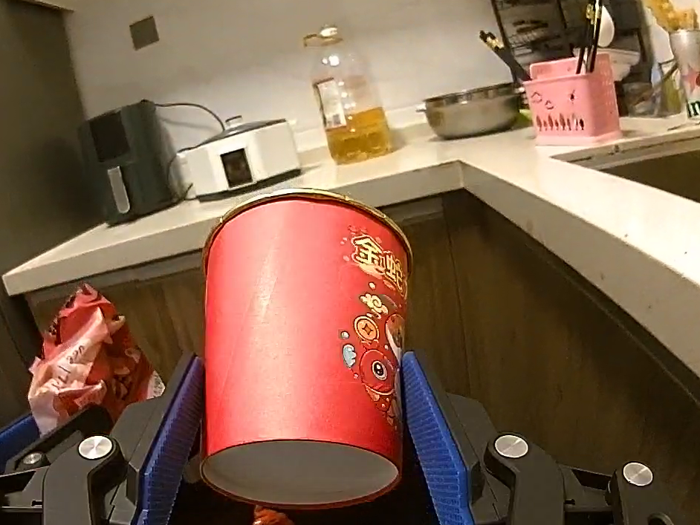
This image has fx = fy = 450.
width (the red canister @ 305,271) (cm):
5.3
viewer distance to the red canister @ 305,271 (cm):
12.1
